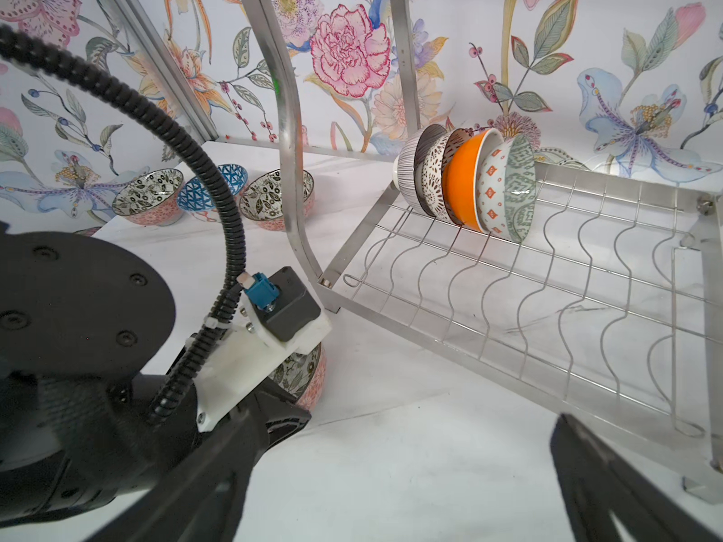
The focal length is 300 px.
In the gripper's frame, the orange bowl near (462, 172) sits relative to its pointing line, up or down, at 0.014 metres up.
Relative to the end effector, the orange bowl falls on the right.
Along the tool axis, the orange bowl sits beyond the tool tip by 0.281 metres.
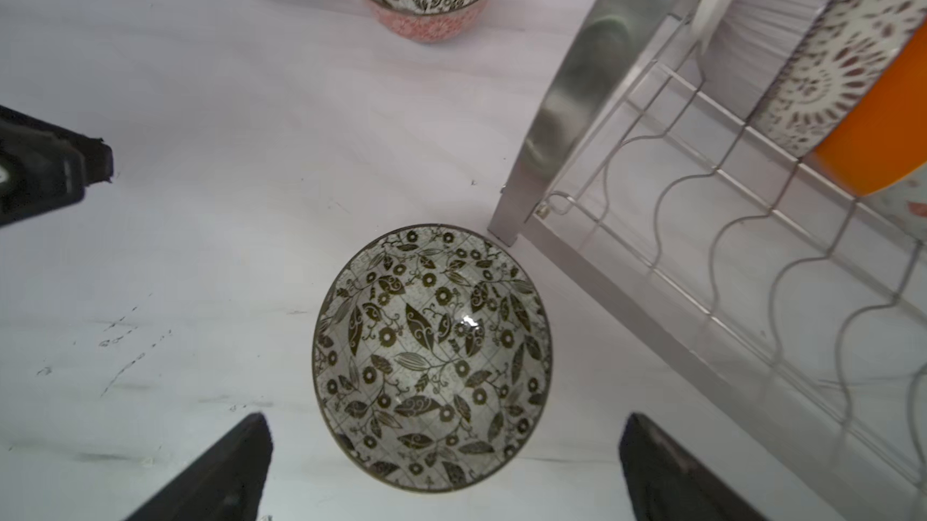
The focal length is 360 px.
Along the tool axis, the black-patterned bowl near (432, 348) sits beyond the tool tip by 0.110 metres.
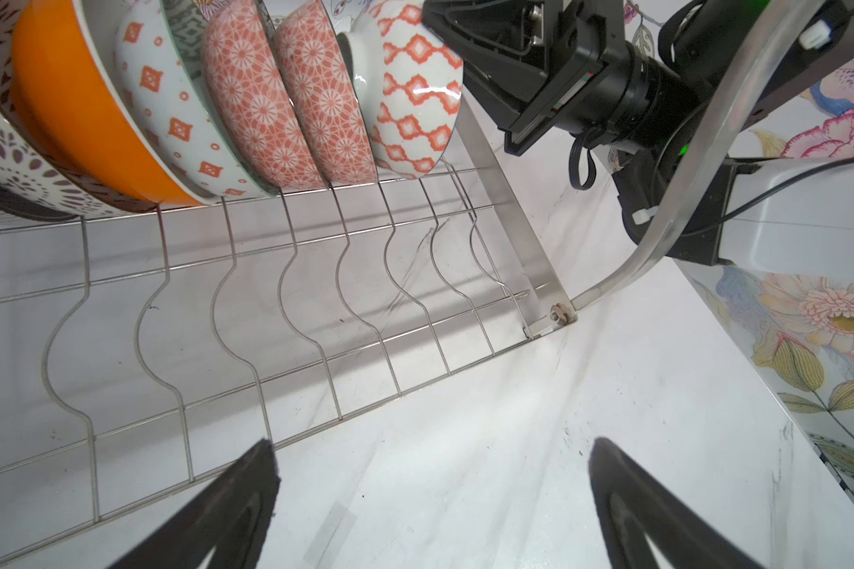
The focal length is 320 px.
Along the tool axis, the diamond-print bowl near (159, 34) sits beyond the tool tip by 0.125 metres.
